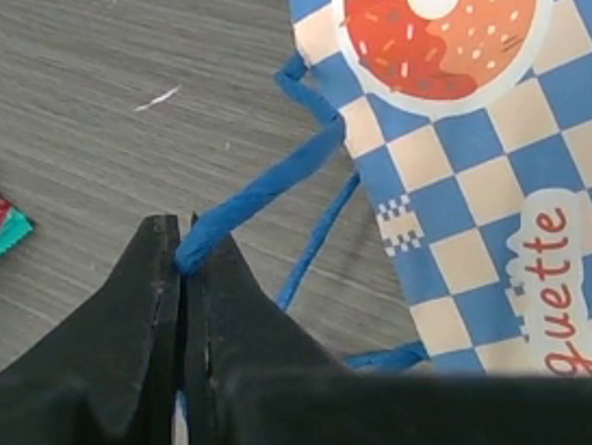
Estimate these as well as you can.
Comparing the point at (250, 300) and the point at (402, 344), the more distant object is the point at (402, 344).
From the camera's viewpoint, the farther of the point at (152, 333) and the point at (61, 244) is the point at (61, 244).
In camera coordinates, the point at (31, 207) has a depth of 39.8 cm.
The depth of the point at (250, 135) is 35.1 cm.
